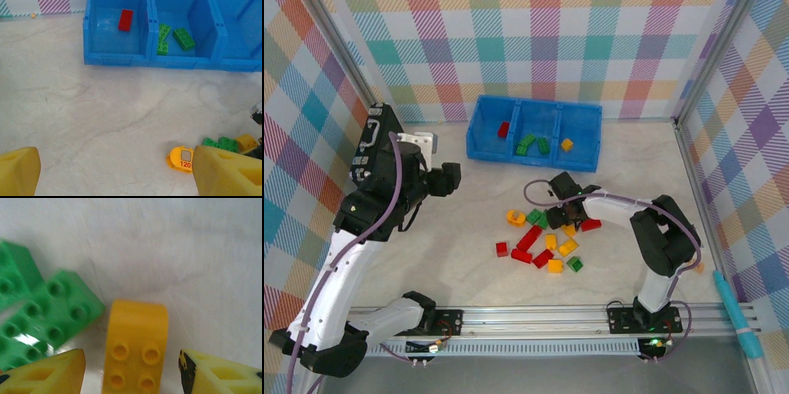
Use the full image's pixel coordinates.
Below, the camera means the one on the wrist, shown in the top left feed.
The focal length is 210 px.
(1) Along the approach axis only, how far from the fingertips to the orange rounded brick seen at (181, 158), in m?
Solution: Approx. 0.221 meters
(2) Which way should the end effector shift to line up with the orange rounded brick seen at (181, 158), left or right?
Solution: Right
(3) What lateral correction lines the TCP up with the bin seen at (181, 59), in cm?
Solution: Right: 15.7 centimeters
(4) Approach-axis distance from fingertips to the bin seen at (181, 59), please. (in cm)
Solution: Approx. 39.0 centimeters
